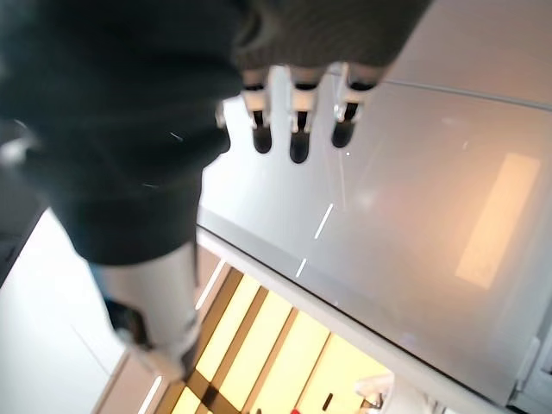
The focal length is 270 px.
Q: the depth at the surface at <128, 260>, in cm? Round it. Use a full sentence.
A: The z-distance from the camera to the surface at <128, 260> is 6 centimeters.
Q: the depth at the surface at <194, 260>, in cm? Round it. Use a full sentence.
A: The z-distance from the camera to the surface at <194, 260> is 8 centimeters.
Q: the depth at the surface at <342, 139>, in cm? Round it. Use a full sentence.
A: The z-distance from the camera to the surface at <342, 139> is 17 centimeters.
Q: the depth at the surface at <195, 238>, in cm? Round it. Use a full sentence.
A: The z-distance from the camera to the surface at <195, 238> is 7 centimeters.
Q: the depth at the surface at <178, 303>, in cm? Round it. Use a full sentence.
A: The z-distance from the camera to the surface at <178, 303> is 8 centimeters.
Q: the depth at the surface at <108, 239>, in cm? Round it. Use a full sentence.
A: The z-distance from the camera to the surface at <108, 239> is 6 centimeters.
